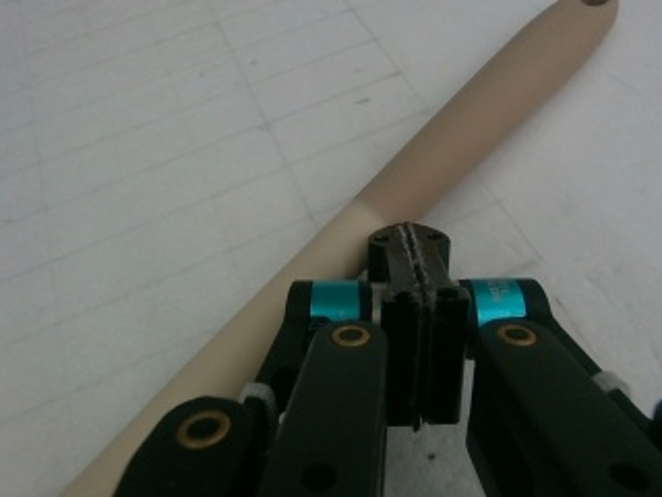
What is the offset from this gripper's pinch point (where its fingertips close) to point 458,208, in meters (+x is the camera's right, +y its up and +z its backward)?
(0.017, 0.017, -0.003)

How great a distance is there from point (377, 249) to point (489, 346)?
0.03 meters

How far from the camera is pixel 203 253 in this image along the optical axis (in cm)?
12.3

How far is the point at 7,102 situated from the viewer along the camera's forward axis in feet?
0.53

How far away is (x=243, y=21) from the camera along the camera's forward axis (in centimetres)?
17.0

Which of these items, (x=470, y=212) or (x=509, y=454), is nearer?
(x=509, y=454)

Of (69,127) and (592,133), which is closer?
(592,133)

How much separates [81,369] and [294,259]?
0.194ft

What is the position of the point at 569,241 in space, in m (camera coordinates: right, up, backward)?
(0.061, 0.002, -0.112)

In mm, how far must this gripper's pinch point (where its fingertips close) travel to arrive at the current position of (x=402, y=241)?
21

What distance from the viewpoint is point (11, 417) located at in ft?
0.35

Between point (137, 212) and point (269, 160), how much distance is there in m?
0.04

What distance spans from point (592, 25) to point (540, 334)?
0.360ft

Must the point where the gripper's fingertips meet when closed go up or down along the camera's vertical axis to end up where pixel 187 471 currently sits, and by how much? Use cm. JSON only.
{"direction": "down", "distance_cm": 1.8}

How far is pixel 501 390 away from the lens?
6.0 cm

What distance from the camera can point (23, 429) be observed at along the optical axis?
106mm

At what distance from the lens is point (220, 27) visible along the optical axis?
170 mm

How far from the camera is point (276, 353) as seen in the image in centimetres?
7.4

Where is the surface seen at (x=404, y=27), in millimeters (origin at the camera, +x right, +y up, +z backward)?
(26, 79, -159)

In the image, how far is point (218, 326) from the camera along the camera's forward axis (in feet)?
0.36

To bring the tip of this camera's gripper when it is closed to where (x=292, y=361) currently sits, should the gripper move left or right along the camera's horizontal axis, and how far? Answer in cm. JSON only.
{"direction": "left", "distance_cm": 2.2}

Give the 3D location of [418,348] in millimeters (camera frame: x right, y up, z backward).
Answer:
(15, -17, -74)

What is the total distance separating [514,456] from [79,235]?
123 mm

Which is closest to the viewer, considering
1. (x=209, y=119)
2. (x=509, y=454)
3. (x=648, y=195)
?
(x=509, y=454)

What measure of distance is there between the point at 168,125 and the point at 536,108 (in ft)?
0.38

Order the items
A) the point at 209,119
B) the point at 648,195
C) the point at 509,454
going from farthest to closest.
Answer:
1. the point at 209,119
2. the point at 648,195
3. the point at 509,454
